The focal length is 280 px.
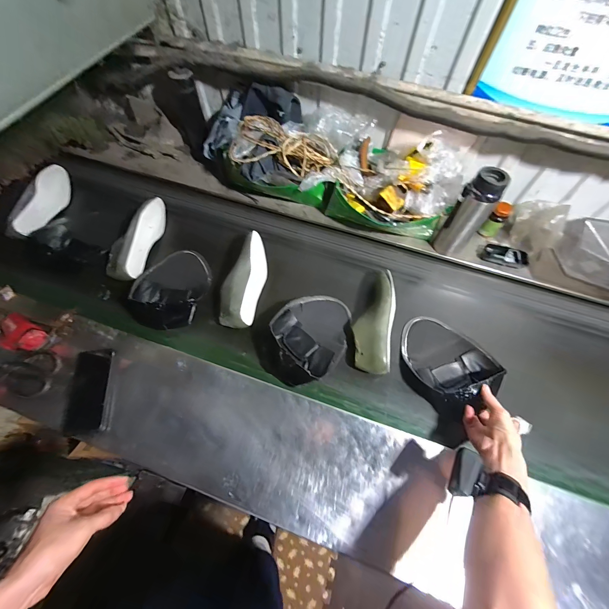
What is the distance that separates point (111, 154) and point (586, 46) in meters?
1.344

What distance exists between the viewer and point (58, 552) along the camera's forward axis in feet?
1.107

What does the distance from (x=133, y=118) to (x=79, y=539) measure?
1257mm

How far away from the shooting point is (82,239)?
90.9 cm

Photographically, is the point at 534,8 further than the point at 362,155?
No

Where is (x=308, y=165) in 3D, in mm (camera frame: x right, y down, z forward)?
(12, -381, 777)

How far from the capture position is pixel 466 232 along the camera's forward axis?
715 mm

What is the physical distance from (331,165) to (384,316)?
1.400 feet

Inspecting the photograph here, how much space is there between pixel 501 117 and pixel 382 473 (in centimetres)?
79.9

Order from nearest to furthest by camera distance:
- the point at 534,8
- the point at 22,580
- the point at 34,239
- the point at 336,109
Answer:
1. the point at 22,580
2. the point at 534,8
3. the point at 336,109
4. the point at 34,239

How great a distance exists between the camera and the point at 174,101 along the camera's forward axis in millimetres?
863

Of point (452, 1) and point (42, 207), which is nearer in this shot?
point (452, 1)

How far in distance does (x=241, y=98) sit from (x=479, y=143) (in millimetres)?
647

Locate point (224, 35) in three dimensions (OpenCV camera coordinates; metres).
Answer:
(-0.197, -0.661, 0.697)

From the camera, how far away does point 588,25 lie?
1.604 feet

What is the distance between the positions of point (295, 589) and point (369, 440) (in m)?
0.895

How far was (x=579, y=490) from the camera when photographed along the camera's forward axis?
54.9 cm

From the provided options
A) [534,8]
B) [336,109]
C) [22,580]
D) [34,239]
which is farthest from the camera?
[34,239]

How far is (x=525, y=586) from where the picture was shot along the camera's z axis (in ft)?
1.056

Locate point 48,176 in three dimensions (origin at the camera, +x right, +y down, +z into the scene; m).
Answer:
(-0.865, -0.433, 0.956)

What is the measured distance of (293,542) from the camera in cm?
108.4

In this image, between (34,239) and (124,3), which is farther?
(34,239)

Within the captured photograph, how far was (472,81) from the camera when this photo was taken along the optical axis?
0.608 metres
